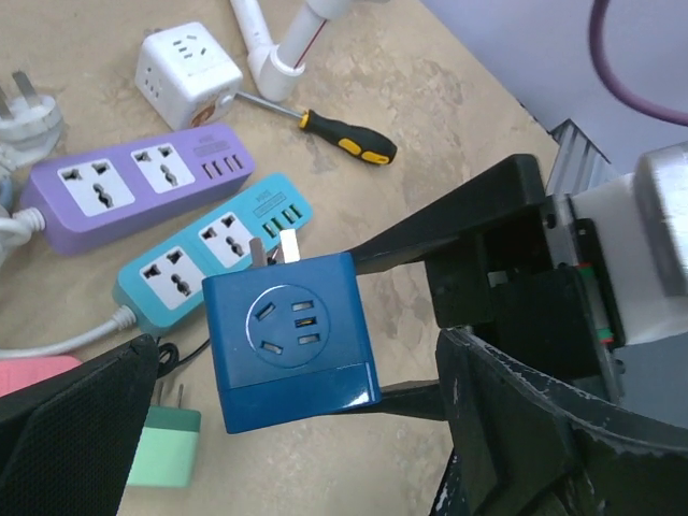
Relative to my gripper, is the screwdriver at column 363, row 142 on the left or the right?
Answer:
right
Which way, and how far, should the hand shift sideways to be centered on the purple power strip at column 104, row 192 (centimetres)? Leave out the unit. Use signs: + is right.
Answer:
-12.8
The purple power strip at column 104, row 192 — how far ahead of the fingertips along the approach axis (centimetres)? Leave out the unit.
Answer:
13.8
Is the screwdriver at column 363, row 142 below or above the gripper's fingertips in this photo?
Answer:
Above
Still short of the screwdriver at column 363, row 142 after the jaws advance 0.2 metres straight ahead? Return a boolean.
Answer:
True
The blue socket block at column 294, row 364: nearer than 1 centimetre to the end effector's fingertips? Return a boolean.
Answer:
False
